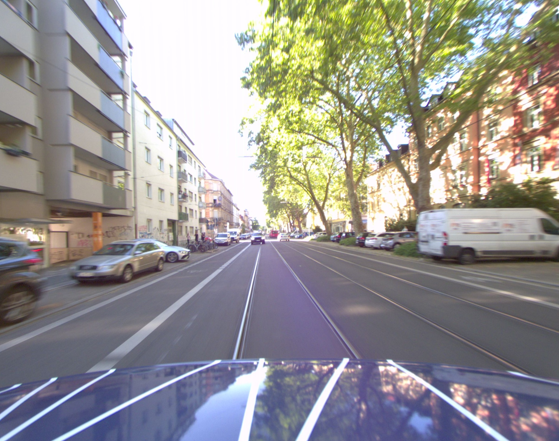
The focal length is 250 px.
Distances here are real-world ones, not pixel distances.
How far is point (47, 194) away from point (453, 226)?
19126 mm

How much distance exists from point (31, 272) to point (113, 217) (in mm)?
18265

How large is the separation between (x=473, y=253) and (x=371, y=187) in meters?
40.9

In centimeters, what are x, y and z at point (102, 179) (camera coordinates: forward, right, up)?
(1665, -1242, 283)

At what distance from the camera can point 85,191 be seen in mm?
12756

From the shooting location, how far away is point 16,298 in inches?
170

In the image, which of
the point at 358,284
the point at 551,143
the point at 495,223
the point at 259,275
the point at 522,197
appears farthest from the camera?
the point at 551,143

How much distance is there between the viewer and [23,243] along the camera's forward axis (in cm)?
1050

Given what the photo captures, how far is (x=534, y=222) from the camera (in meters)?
11.4

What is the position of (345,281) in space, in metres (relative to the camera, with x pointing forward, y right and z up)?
(8.11, 2.09, -2.00)

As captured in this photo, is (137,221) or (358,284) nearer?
(358,284)

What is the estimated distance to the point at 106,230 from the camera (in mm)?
20102

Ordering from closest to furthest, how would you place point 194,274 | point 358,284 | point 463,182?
1. point 358,284
2. point 194,274
3. point 463,182

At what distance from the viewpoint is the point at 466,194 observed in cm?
2656

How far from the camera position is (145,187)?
2236 centimetres

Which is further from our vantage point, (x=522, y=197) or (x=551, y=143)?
(x=551, y=143)

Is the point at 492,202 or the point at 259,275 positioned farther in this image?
the point at 492,202

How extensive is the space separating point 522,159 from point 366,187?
3469 centimetres

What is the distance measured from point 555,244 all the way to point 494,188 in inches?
492

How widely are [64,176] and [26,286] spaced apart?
1005 cm

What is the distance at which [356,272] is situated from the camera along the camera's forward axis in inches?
394

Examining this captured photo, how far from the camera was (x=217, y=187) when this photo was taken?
6300 centimetres

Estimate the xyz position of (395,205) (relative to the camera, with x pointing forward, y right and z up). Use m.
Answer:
(41.41, 18.32, 2.34)
